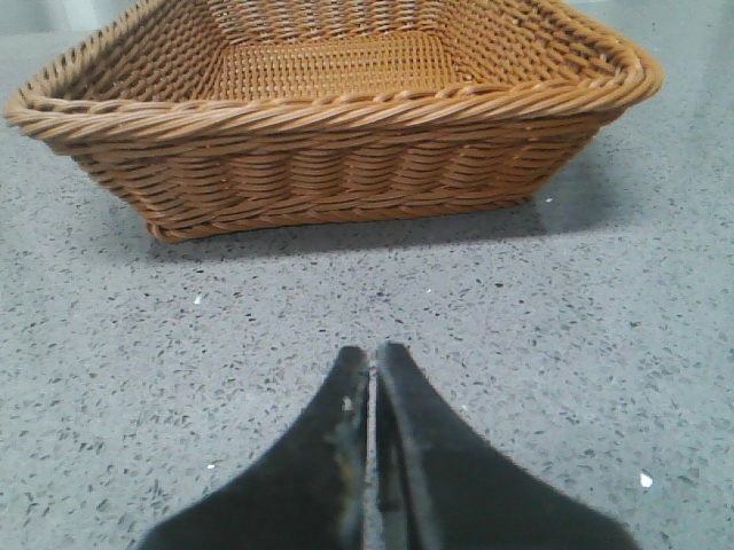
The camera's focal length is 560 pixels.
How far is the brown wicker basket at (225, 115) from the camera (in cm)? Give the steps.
Real size: about 20.9 cm
Opposite edges: (9, 120), (610, 120)
Size in pixels = 610 - 9 = 601 px
Distance from the camera = focal length * real size / size in pixels = 560 * 20.9 / 601 = 19.5 cm
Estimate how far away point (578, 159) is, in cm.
29.4
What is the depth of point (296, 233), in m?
0.247
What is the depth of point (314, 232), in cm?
24.7
